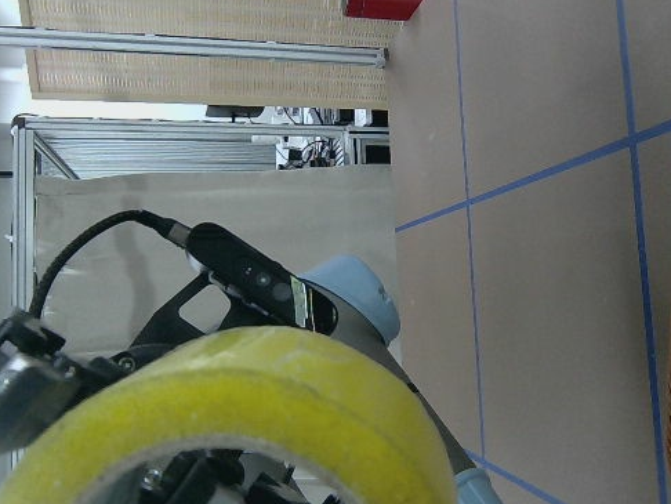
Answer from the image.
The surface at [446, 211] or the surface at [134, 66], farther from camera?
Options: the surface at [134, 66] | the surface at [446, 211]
the surface at [134, 66]

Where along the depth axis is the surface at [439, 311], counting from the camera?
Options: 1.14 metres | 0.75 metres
1.14 metres

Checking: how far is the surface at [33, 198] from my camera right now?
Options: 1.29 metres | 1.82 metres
1.82 metres

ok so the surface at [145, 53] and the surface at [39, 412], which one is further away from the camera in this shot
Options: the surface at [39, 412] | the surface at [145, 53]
the surface at [145, 53]

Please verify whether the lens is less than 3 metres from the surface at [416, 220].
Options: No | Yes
Yes

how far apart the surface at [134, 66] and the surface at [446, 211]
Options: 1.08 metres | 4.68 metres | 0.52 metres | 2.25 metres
1.08 metres

